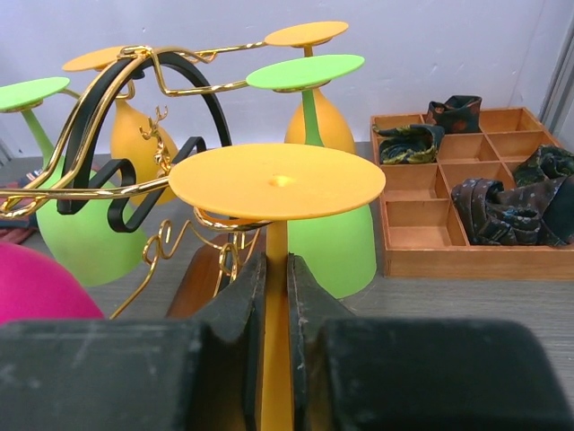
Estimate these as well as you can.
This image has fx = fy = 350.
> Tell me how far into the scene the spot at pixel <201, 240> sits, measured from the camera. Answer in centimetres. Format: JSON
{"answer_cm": 51.6}
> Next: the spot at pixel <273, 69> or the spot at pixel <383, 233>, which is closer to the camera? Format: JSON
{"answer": "spot at pixel <273, 69>"}
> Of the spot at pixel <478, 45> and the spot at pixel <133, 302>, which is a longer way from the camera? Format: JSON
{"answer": "spot at pixel <478, 45>"}
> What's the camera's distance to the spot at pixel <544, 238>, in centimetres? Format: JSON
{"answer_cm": 36.9}
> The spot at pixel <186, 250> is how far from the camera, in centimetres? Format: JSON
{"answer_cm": 51.0}
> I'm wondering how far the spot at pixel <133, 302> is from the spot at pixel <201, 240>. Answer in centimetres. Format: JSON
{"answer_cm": 12.4}
